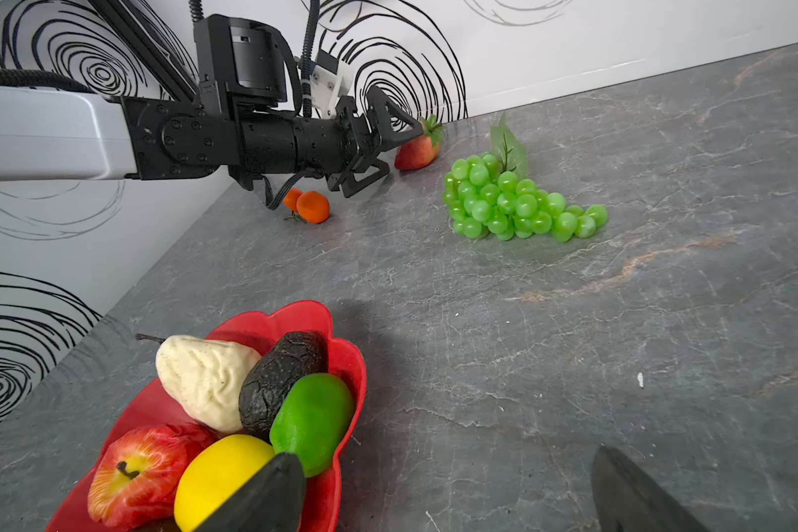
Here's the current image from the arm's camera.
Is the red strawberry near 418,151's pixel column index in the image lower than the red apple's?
No
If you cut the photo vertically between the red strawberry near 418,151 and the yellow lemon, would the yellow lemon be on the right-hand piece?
No
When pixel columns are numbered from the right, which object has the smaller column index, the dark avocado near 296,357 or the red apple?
The dark avocado
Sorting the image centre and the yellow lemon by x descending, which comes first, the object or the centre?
The centre
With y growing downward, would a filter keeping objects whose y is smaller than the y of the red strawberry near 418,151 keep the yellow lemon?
No
